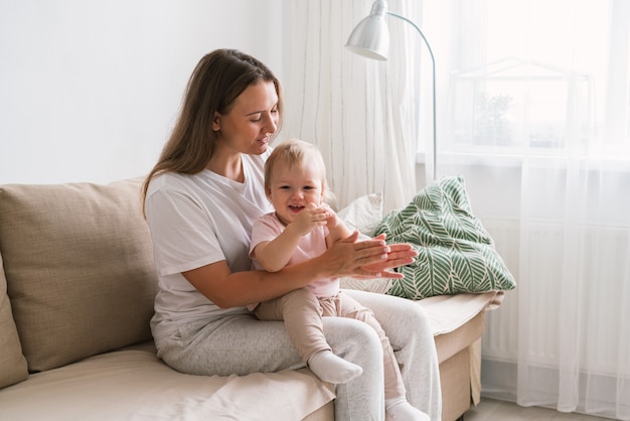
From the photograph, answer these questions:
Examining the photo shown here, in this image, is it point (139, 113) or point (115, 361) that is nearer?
point (115, 361)

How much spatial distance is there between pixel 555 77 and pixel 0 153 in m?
1.94

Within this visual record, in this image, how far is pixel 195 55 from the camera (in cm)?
311

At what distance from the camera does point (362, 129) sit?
331cm

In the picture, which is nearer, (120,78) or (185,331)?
(185,331)

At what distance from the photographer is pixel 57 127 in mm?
2469

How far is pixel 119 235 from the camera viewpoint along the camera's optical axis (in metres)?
2.15

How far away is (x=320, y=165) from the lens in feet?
6.64

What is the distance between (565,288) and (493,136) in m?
0.64

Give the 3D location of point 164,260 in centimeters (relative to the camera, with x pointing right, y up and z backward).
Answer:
(-37, -12, -193)

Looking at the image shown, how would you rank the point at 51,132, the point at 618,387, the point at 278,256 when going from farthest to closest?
1. the point at 618,387
2. the point at 51,132
3. the point at 278,256

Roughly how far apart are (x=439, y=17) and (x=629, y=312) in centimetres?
136

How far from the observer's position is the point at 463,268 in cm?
263

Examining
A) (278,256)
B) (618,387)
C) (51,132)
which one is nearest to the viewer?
(278,256)

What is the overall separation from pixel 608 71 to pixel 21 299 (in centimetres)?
211

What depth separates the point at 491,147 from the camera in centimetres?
312

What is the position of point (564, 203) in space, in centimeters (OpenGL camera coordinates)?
(94, 2, -298)

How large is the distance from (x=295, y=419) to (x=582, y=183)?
63.8 inches

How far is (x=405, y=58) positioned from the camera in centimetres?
319

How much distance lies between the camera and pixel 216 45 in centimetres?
322

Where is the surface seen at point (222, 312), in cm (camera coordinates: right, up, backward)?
(-23, -26, -200)

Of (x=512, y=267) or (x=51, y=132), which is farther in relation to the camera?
(x=512, y=267)

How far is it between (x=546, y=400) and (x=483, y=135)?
106 centimetres
